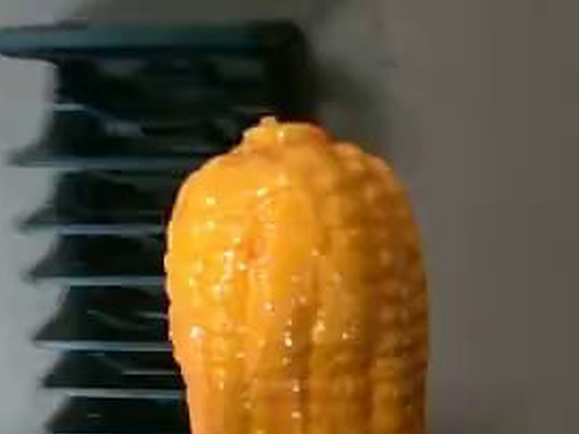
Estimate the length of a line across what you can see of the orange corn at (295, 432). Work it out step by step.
Actual span ≈ 3.8 cm
Endpoints: (190, 432), (424, 432)
Span in the image = 424 − 190 = 234 px
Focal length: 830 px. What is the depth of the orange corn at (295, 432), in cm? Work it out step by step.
Depth = focal length × actual span ÷ span in the image = 830 × 3.8 ÷ 234 = 13.5 cm
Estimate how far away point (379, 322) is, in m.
0.13
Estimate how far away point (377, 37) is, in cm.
39.3
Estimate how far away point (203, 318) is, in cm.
12.9
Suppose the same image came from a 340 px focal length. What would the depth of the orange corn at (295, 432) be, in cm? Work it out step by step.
Depth = focal length × actual span ÷ span in the image = 340 × 3.8 ÷ 234 = 5.5 cm
